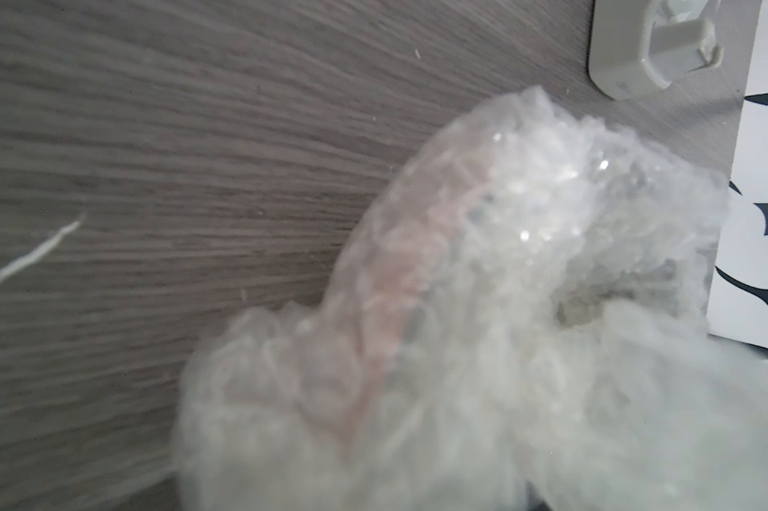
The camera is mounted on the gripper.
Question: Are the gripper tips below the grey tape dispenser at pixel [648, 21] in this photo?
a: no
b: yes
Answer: b

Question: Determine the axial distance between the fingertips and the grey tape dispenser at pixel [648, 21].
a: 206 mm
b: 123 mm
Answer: b

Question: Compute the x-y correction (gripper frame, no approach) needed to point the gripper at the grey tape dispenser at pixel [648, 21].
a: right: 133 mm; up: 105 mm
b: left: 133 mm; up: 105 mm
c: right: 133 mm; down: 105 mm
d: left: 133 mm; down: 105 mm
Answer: a

